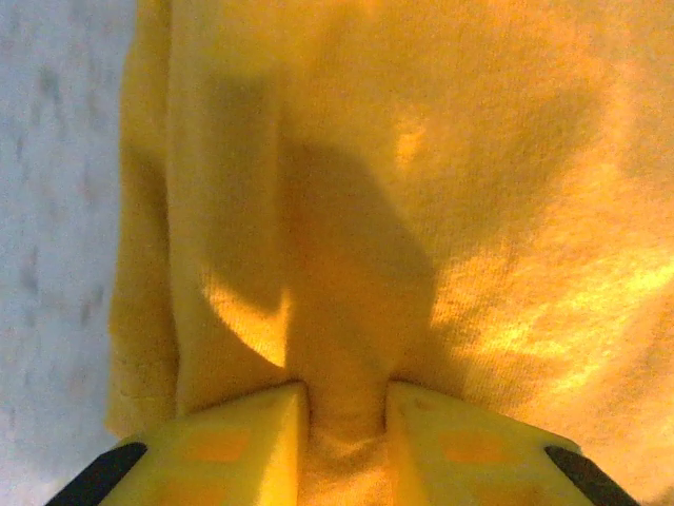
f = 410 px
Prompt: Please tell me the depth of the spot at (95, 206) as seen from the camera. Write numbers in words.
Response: eight centimetres

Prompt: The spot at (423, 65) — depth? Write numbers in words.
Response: seven centimetres

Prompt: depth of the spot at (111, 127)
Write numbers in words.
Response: eight centimetres

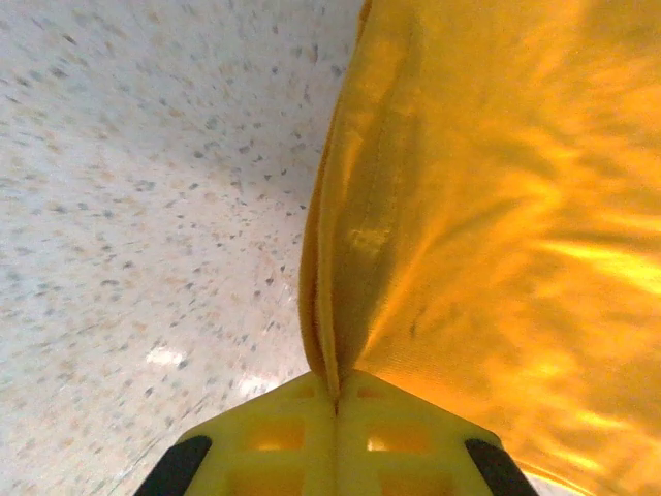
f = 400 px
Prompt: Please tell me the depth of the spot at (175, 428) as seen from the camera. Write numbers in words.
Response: sixteen centimetres

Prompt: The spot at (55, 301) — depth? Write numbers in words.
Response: fifteen centimetres

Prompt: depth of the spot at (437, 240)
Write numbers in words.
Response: fourteen centimetres

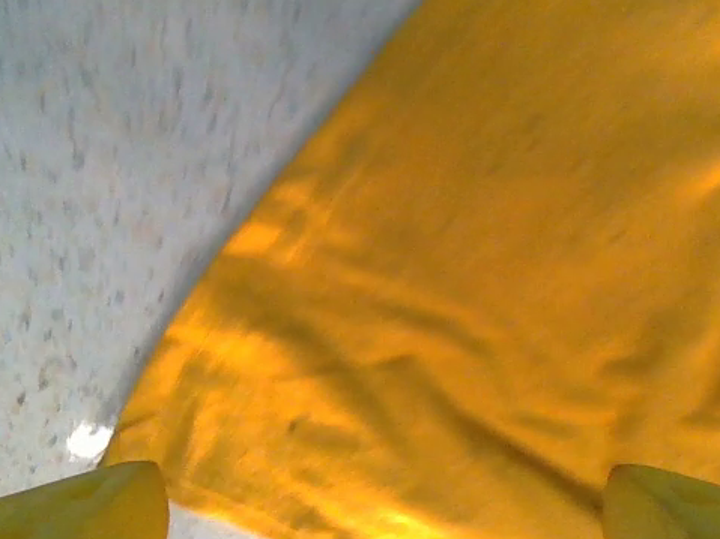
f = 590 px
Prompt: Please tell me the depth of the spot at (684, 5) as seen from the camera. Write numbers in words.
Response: twenty centimetres

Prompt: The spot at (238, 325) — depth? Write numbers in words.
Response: twenty centimetres

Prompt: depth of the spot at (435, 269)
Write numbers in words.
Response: twenty centimetres

